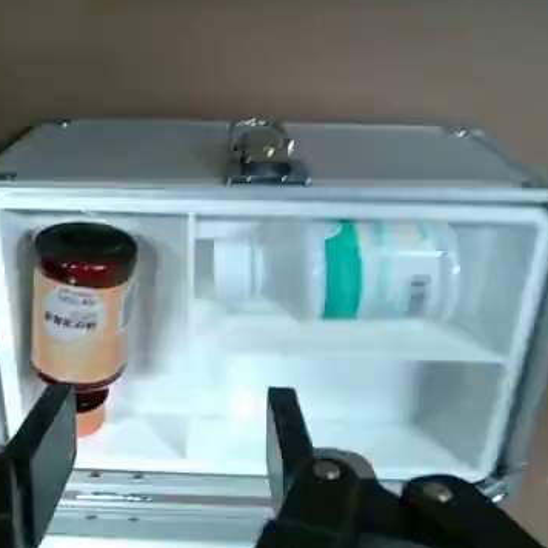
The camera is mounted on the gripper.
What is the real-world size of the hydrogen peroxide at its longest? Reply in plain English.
Physically, the hydrogen peroxide is about 9.8 cm in length.

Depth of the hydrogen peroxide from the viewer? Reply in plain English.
The distance between the lens and the hydrogen peroxide is 23.5 cm.

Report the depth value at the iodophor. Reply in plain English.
The depth at the iodophor is 24.4 cm.

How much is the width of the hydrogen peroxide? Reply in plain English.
The hydrogen peroxide measures 4.0 cm across.

